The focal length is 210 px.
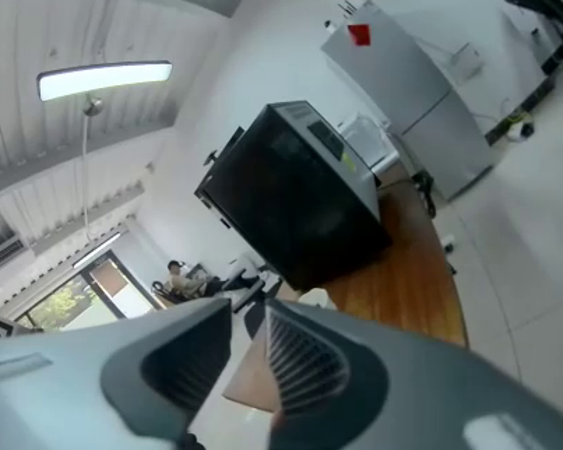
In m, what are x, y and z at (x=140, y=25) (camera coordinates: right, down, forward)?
(-1.175, -1.739, 1.084)

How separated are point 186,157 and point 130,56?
64.73 inches

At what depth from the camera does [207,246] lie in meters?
3.663

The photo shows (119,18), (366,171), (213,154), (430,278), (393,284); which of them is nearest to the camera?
(430,278)

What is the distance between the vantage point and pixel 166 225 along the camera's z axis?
3.873 metres

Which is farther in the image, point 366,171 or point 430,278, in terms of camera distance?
point 366,171

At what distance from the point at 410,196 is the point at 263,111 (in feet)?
1.773

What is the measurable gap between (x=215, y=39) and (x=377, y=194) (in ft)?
8.476

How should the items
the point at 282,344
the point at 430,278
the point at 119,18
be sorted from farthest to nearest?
the point at 119,18 > the point at 430,278 > the point at 282,344

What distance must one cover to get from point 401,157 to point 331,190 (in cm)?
67.4

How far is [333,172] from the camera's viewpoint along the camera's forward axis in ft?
1.559

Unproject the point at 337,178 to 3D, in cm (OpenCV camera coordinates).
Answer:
(13.1, -10.6, 47.9)

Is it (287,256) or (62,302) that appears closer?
(287,256)

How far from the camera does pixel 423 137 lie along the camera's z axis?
1.308 metres

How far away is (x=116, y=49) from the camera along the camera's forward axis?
1.115m

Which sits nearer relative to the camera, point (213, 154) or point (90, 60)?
point (90, 60)

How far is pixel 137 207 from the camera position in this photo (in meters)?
4.044

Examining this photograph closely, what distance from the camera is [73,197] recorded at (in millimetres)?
2106

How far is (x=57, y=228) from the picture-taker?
2204 mm

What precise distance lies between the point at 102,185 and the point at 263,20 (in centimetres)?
323.7

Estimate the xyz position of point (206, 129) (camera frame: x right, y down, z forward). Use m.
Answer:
(-0.979, -1.268, 2.473)

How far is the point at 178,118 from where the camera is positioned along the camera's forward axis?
254.5 cm

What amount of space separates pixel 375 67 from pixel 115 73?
74.79 inches
